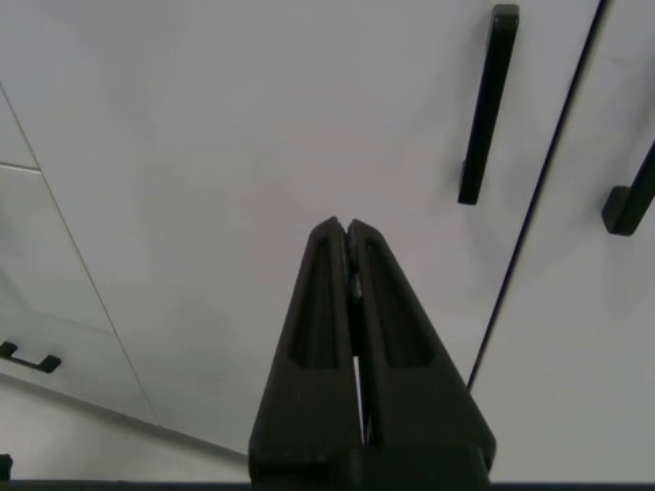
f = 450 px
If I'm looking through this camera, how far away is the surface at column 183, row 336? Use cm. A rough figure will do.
42 cm
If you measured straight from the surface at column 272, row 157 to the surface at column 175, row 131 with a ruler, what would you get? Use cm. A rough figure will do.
7 cm
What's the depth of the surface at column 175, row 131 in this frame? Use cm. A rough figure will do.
28 cm
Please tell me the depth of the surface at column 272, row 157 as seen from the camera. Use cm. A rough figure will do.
27 cm
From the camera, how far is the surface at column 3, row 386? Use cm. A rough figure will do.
77 cm
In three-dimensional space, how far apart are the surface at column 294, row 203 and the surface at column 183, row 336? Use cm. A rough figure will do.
21 cm
